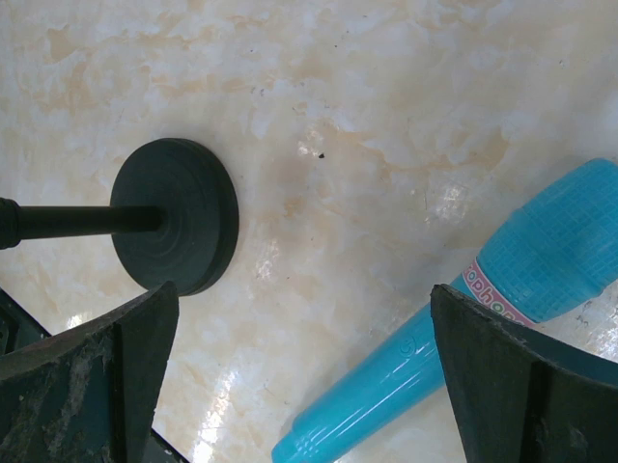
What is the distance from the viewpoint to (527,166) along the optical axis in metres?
0.19

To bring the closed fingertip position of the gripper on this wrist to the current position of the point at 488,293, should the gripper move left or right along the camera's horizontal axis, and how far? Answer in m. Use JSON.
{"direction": "right", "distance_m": 0.075}

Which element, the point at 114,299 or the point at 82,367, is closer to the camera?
the point at 82,367

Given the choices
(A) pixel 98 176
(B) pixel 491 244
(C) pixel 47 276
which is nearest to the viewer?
(B) pixel 491 244

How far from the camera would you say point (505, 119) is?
196mm

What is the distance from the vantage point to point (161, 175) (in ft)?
0.92

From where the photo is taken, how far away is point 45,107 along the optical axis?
14.29 inches

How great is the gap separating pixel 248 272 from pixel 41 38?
287 mm

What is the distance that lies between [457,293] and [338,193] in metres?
0.12

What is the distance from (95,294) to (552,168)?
0.34 meters

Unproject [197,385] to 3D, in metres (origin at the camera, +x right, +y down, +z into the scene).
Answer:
(-0.080, 0.110, 0.298)

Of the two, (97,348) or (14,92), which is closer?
(97,348)

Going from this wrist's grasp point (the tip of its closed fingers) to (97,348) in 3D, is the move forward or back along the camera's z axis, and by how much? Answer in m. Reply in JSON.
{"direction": "back", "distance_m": 0.056}

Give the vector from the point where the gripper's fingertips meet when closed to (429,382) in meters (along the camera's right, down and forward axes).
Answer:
(0.058, 0.049, 0.043)

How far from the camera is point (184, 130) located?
29.0 centimetres

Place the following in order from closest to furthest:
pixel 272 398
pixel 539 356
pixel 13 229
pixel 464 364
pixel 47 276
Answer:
pixel 539 356 → pixel 464 364 → pixel 13 229 → pixel 272 398 → pixel 47 276

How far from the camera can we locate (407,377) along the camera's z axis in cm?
19.5

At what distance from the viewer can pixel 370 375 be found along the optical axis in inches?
8.16

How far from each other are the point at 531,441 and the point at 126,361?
0.310ft

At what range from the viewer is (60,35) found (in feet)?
1.14

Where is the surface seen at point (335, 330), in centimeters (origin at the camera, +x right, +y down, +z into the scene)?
(1.6, 5.8, 24.5)

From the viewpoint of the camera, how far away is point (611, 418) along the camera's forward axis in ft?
0.20

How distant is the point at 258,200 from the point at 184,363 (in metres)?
0.14

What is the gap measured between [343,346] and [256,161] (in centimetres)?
12.5

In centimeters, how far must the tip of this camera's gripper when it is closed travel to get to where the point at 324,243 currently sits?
9.7

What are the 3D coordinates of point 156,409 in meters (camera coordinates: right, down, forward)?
(-0.117, 0.137, 0.320)

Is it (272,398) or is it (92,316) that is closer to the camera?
(272,398)
